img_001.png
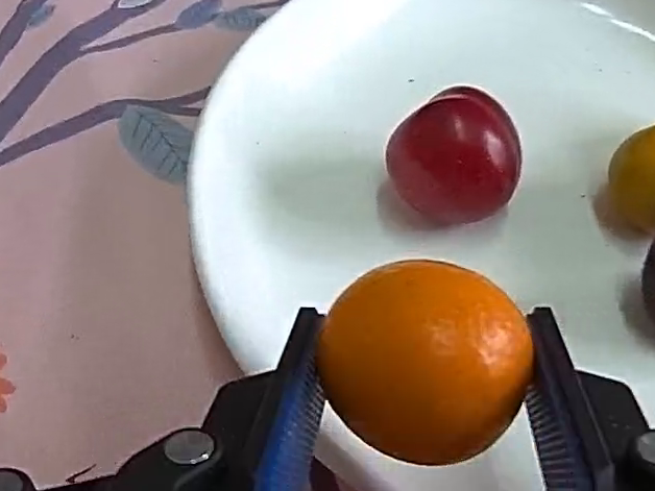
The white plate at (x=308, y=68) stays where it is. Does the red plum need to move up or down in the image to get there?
Up
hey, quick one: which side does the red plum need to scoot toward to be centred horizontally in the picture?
Left
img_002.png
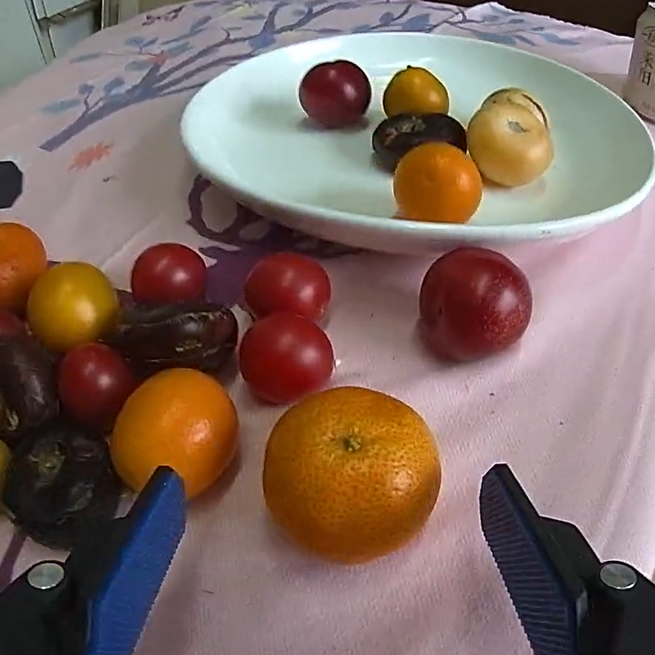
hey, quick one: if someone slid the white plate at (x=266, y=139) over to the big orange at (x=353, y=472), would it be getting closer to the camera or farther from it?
Closer
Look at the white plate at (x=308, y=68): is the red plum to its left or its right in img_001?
Right
